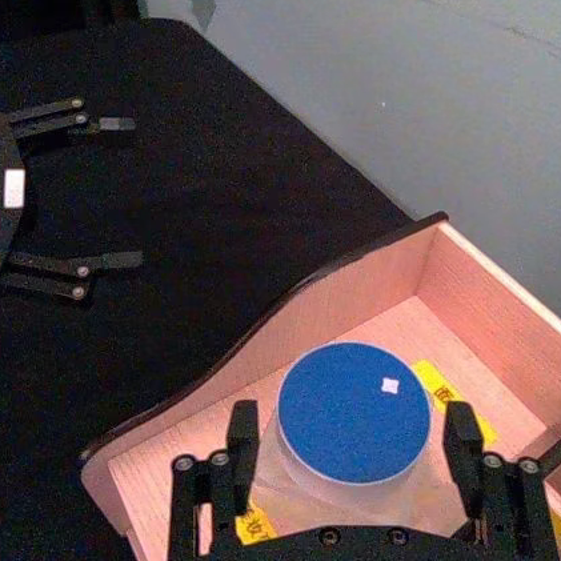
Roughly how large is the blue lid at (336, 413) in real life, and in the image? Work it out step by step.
Physical size ≈ 5.0 cm
Endpoints: (279, 413), (428, 413)
Apparent size = 428 − 279 = 149 px
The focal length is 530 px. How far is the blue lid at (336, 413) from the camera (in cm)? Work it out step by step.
Distance from the camera = focal length × physical size ÷ apparent size = 530 × 5.0 ÷ 149 = 17.8 cm
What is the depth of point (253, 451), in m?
0.143
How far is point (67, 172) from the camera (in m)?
0.464
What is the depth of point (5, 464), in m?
0.289
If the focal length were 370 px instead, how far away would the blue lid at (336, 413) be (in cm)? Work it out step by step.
Distance from the camera = focal length × physical size ÷ apparent size = 370 × 5.0 ÷ 149 = 12.4 cm
